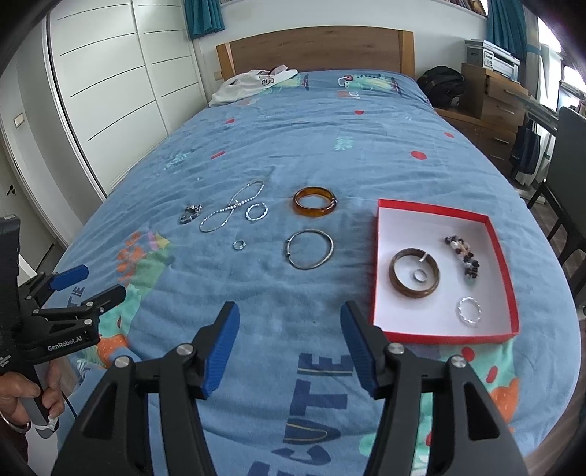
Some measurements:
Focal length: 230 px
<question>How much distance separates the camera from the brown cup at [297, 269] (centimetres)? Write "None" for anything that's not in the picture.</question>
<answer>None</answer>
